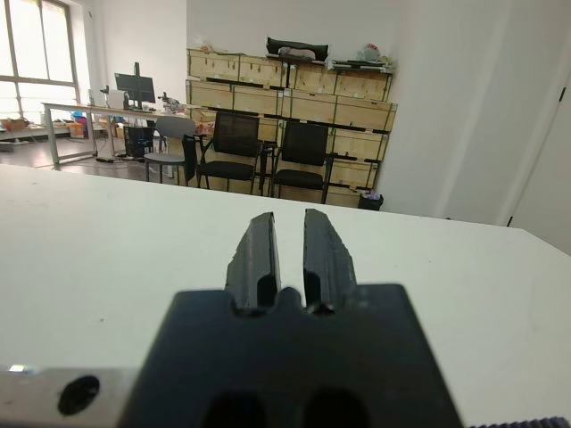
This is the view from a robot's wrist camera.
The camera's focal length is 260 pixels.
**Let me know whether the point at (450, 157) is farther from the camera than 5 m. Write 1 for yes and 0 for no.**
0

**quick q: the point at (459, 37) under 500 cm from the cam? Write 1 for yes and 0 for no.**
1

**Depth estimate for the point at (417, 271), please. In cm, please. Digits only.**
39

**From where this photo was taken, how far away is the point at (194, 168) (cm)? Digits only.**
233

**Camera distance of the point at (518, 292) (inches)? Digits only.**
14

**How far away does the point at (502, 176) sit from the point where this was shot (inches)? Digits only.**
86

